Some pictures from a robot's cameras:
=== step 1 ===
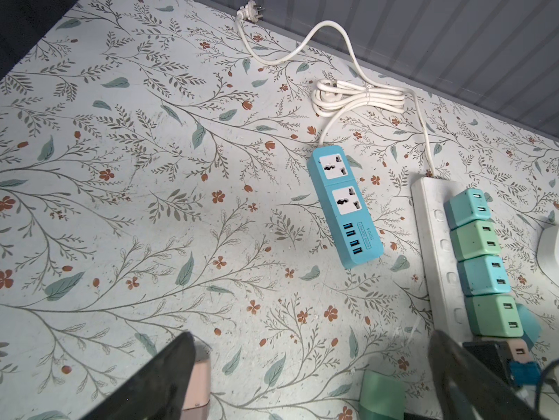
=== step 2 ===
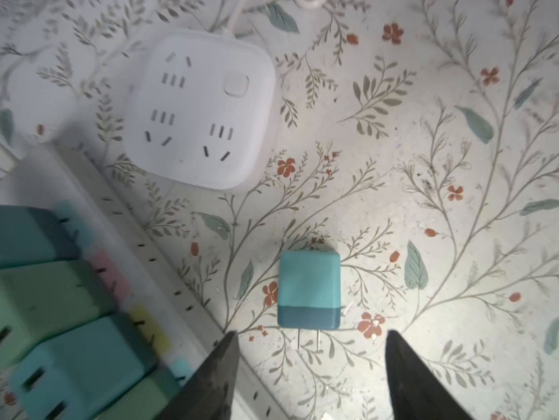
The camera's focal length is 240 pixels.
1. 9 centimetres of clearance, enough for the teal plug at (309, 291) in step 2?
Yes.
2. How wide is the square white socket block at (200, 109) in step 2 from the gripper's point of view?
9.9 centimetres.
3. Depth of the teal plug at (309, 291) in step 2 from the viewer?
15.1 centimetres.
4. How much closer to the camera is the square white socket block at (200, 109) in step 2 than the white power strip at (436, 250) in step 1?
16.3 centimetres.
